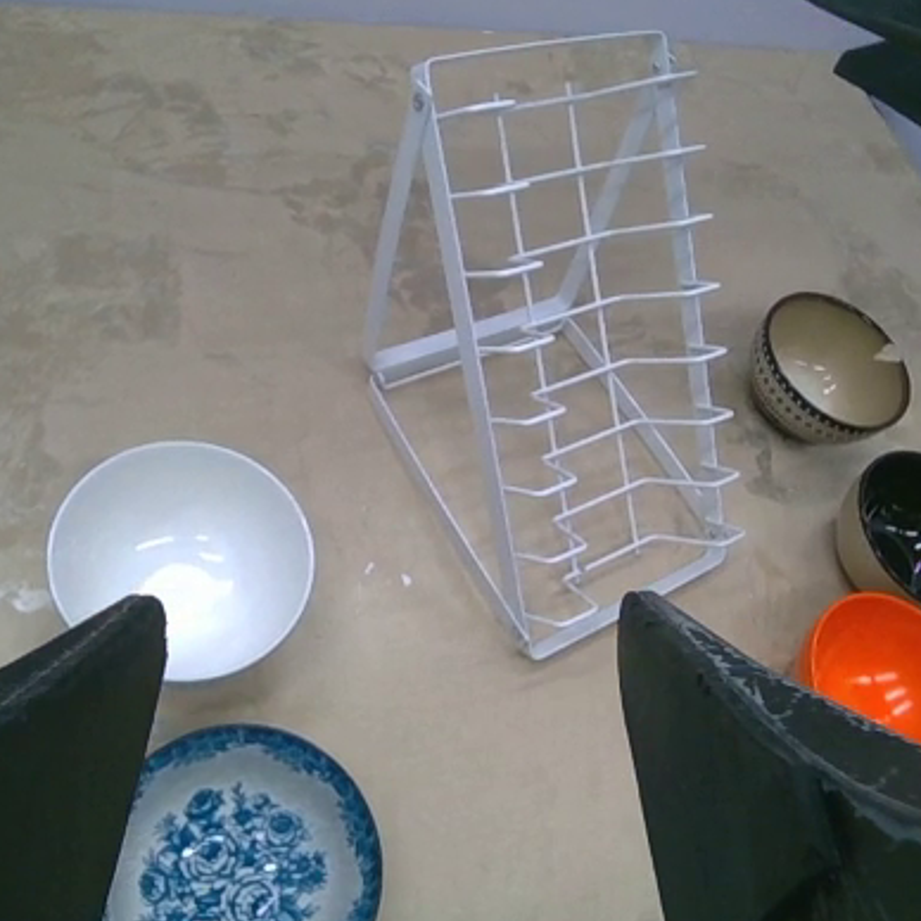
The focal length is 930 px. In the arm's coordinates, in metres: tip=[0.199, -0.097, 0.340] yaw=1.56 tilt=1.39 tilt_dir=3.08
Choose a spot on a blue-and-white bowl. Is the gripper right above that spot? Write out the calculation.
Blue-and-white bowl: pixel (248, 881)
Going straight down, the gripper lands at: (218, 875)
Error right in the image ≈ 0.013 m
Error up in the image ≈ -0.002 m
Image right, in the arm's axes = (cos(yaw), sin(yaw)) = (cos(1.56), sin(1.56)) = (0.011, 1.000)
Image up, in the arm's axes = (-sin(yaw), cos(yaw)) = (-1.000, 0.011)
Move = error right · image right + error up · image up = 0.013 · (0.011, 1.000) + (-0.002) · (-1.000, 0.011) = (0.002, 0.013) m
New position = tip + move = (0.199, -0.097) + (0.002, 0.013) = (0.201, -0.084) m
Distance to move = √(0.002² + 0.013²) = 0.013 m
Lined up (within 0.02 m)? 0.013 < 0.02, so yes
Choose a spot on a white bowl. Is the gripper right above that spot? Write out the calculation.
White bowl: pixel (188, 525)
Going straight down, the gripper lands at: (218, 875)
Error right in the image ≈ -0.035 m
Error up in the image ≈ 0.155 m
Image right, in the arm's axes = (cos(yaw), sin(yaw)) = (cos(1.56), sin(1.56)) = (0.011, 1.000)
Image up, in the arm's axes = (-sin(yaw), cos(yaw)) = (-1.000, 0.011)
Move = error right · image right + error up · image up = -0.035 · (0.011, 1.000) + 0.155 · (-1.000, 0.011) = (-0.155, -0.033) m
New position = tip + move = (0.199, -0.097) + (-0.155, -0.033) = (0.044, -0.130) m
Distance to move = √((-0.155)² + (-0.033)²) = 0.158 m
Lined up (within 0.02 m)? 0.158 ≥ 0.02, so no
